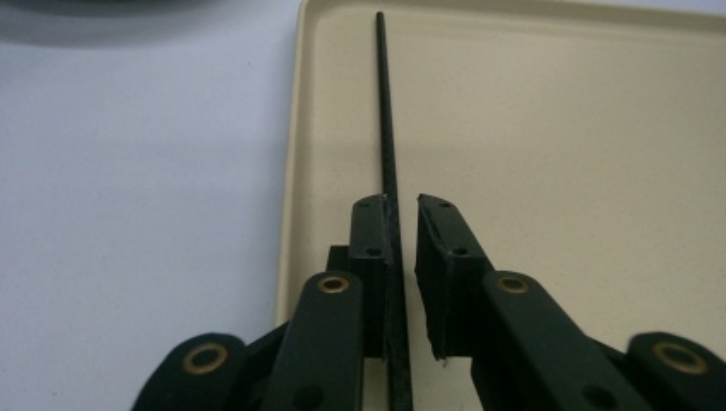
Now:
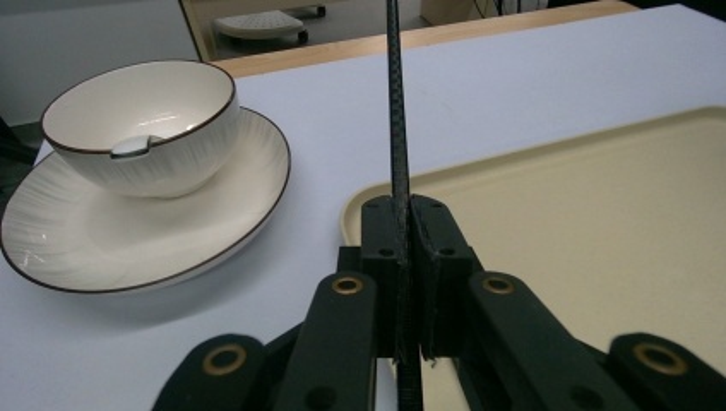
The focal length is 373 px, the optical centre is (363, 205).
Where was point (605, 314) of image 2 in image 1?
[619, 196]
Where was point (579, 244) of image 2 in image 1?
[613, 118]
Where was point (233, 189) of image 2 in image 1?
out of view
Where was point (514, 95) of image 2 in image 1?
out of view
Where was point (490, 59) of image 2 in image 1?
out of view
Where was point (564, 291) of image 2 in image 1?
[571, 158]
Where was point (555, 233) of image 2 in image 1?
[584, 100]
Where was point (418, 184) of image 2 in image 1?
[424, 5]
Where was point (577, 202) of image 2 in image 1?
[627, 80]
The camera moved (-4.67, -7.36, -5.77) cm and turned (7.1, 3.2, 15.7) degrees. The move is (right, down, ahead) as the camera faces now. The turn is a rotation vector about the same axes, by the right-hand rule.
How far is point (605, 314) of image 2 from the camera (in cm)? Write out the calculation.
Same point in image 1: (619, 196)
Lens distortion: small
Corrected for the turn = (619, 196) rotated by (-7.1, -3.2, -15.7) degrees = (583, 178)
Shift in y = 178 − 314 = -136 px
Pixels from centre = 178 − 205 = -27 px
Depth = (focal length × move down − pixels from centre × move ahead) / shift = (373 × (-7.36) − (-27) × (-5.77)) / (-136) = (-2745.28 − 155.79) / (-136) = -2901.07 / (-136) = 21.3 cm
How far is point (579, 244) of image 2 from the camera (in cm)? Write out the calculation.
Same point in image 1: (613, 118)
Lens distortion: small
Corrected for the turn = (613, 118) rotated by (-7.1, -3.2, -15.7) degrees = (553, 110)
Shift in y = 110 − 244 = -134 px
Pixels from centre = 110 − 205 = -95 px
Depth = (focal length × move down − pixels from centre × move ahead) / shift = (373 × (-7.36) − (-95) × (-5.77)) / (-134) = (-2745.28 − 548.15) / (-134) = -3293.43 / (-134) = 24.6 cm
